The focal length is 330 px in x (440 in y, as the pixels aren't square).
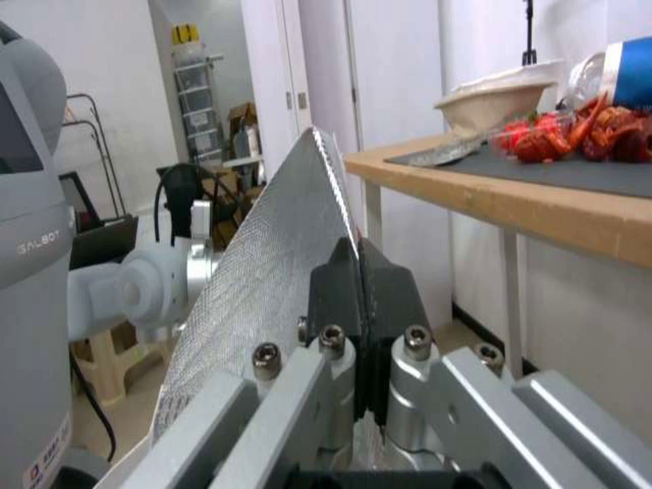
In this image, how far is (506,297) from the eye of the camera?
112.5 centimetres

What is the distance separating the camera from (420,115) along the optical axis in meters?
1.385

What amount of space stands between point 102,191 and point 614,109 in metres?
3.313

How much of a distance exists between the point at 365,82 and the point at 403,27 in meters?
0.225

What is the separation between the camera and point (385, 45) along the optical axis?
127.7 centimetres

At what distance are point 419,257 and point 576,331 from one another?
656 mm

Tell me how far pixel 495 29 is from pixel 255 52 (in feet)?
2.773

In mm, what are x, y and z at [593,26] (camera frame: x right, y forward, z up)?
(645, 800, 405)

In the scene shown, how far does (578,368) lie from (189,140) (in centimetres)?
346.8

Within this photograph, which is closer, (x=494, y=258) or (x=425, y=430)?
(x=425, y=430)

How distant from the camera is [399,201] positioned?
145.6 cm

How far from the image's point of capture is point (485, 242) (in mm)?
1337

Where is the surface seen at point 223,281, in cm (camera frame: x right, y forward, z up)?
(-5.9, 18.3, -1.4)

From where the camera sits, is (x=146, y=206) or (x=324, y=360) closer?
(x=324, y=360)

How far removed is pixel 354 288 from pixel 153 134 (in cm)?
325.1

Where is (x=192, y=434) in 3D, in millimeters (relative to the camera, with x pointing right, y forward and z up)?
(-27, 66, -28)

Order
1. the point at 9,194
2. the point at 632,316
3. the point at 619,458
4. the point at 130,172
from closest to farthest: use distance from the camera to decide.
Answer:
the point at 619,458 → the point at 9,194 → the point at 632,316 → the point at 130,172

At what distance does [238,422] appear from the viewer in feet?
0.246

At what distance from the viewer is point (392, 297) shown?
0.351ft

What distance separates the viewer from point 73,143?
2646 millimetres

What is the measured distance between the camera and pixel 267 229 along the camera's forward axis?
174 mm

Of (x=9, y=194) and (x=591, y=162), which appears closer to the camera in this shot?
(x=9, y=194)

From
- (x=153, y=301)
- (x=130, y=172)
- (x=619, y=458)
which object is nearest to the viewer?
(x=619, y=458)
